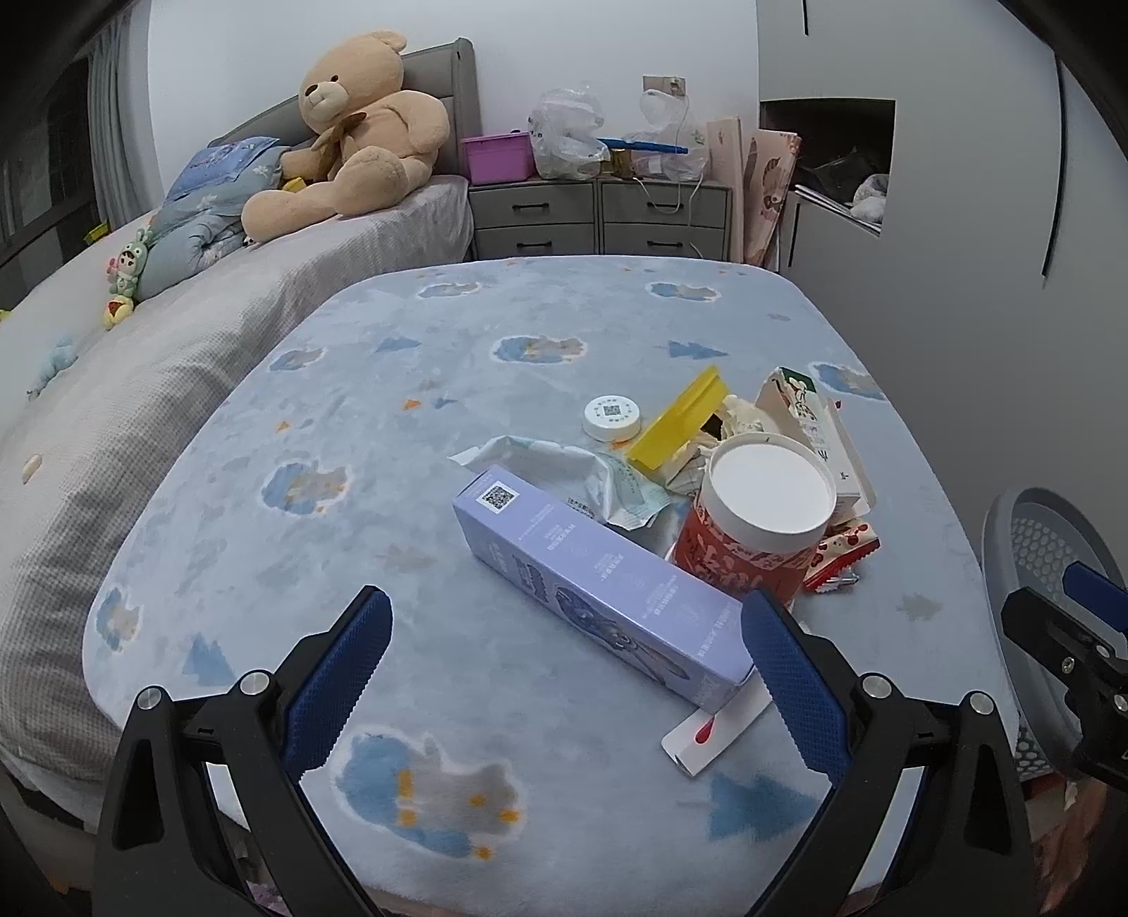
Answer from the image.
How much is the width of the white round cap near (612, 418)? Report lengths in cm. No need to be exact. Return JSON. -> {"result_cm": 4}
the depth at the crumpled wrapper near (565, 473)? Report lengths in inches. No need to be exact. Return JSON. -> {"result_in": 8}
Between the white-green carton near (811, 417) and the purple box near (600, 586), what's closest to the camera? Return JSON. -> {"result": "purple box"}
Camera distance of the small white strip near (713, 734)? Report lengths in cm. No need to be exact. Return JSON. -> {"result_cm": 15}
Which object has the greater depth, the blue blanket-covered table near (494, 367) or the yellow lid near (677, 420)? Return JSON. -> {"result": "blue blanket-covered table"}
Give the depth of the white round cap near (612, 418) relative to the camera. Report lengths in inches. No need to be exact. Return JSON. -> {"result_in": 11}
